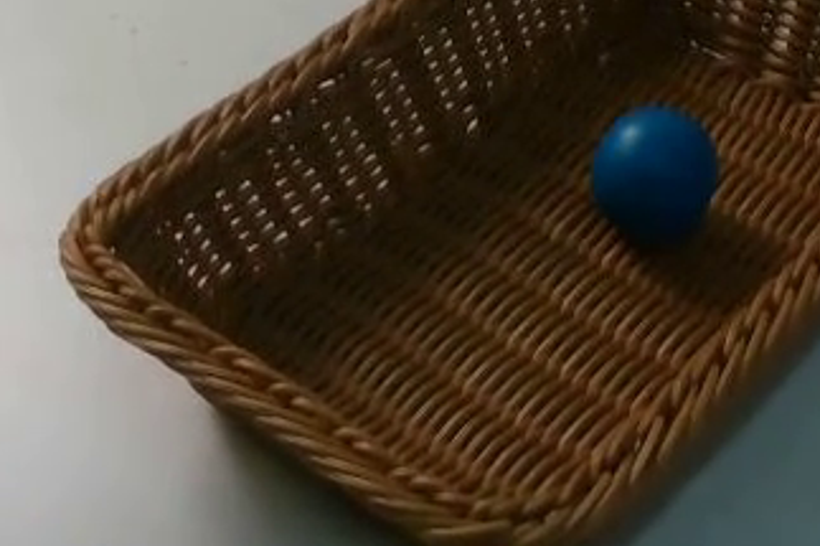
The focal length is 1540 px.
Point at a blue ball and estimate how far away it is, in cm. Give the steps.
Position in the image: (658, 156)
Endpoints: (654, 107), (654, 245)
Apparent size = 245 - 107 = 138 px
Physical size ≈ 4.6 cm
Depth = focal length * physical size / apparent size = 1540 * 4.6 / 138 = 51.3 cm
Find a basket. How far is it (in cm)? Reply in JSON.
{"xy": [364, 252], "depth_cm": 54.2}
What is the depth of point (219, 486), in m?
0.485
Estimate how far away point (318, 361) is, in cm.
50.8
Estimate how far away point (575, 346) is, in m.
0.514
